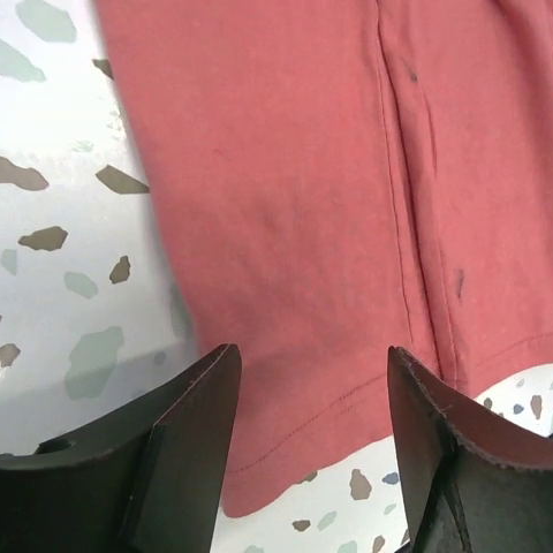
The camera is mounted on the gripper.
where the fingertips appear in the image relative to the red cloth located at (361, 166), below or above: Below.
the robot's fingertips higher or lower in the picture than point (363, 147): Lower.
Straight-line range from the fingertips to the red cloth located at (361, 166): 9.9 cm.
